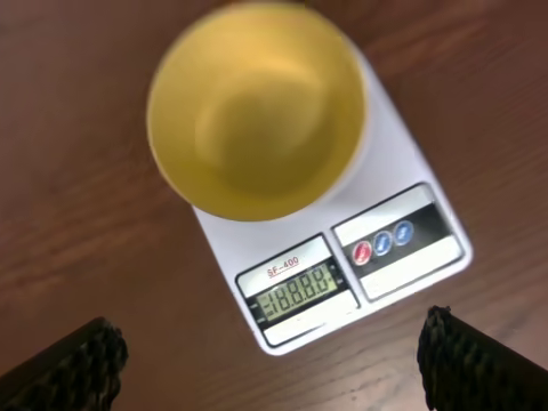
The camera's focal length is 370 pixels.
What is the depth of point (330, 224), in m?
0.247
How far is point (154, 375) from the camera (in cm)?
27.9
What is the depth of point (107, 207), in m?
0.300
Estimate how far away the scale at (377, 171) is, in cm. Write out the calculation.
Physical size ~ 15.4 cm
Edges: (217, 259), (420, 152)
Size in the image = sqrt((420 - 217)**2 + (259 - 152)**2) = 229 px
Distance = focal length * physical size / size in the image = 370 * 15.4 / 229 = 24.9 cm
